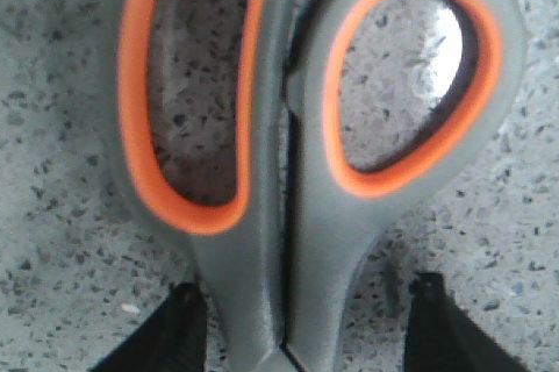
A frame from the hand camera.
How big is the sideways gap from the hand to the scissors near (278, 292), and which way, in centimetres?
Left: 0.6 cm.
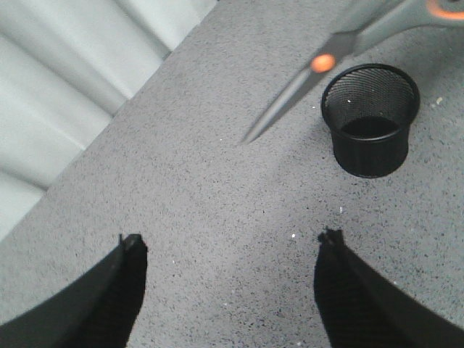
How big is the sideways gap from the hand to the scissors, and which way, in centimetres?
Right: 8.0 cm.
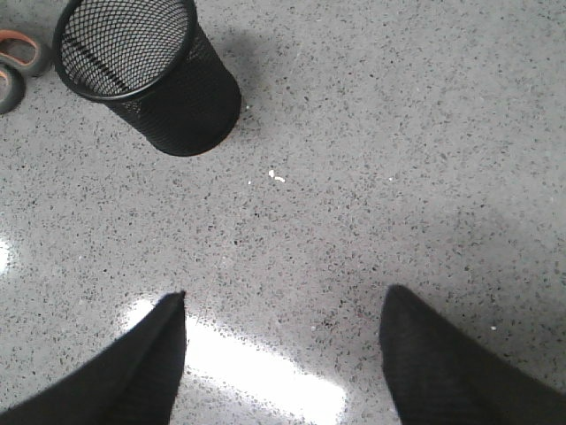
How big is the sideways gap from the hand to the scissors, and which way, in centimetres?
Left: 23.7 cm.
